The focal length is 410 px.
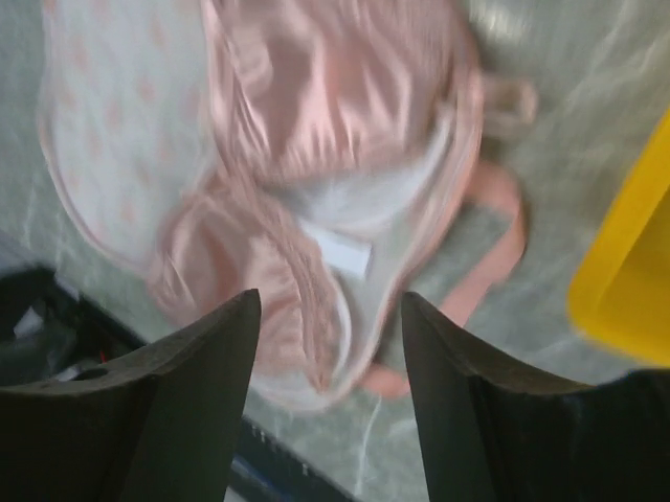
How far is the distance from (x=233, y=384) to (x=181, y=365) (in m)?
0.037

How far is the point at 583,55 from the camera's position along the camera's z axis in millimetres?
189

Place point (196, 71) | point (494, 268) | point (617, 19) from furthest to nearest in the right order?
point (196, 71) > point (494, 268) > point (617, 19)

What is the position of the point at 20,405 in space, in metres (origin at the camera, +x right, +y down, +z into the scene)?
(-0.034, 0.017, 0.043)

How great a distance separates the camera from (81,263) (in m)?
0.457

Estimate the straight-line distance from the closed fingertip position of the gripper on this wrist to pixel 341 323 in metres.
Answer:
0.131

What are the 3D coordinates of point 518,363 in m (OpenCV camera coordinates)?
(0.036, 0.023, 0.083)

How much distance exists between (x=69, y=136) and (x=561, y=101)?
1.351 feet

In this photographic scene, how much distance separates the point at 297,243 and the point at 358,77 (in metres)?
0.105

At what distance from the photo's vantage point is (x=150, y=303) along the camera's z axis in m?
0.422

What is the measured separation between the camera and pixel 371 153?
9.17 inches

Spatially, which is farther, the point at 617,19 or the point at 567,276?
the point at 567,276

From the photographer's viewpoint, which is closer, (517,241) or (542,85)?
(542,85)

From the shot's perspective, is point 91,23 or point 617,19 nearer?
point 617,19

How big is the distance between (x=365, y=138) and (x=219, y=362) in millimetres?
161

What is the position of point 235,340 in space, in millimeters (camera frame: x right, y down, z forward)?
(-30, 26, 116)

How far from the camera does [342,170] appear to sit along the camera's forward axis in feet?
0.819

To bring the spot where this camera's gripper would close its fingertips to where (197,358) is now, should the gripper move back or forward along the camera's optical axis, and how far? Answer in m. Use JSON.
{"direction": "back", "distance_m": 0.062}

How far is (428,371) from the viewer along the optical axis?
9.9 centimetres

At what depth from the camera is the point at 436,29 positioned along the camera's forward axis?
0.204 m

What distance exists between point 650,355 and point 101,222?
439 millimetres

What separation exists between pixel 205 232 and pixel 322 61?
0.131m

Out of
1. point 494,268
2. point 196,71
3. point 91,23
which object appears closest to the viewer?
point 494,268

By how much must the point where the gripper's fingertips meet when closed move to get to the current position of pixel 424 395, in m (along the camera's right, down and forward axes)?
(0.026, 0.019, -0.044)

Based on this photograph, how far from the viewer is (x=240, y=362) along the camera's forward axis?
0.121m

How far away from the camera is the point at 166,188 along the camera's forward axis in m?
0.347

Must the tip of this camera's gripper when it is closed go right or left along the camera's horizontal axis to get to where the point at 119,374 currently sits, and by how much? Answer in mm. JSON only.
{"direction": "left", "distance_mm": 35}
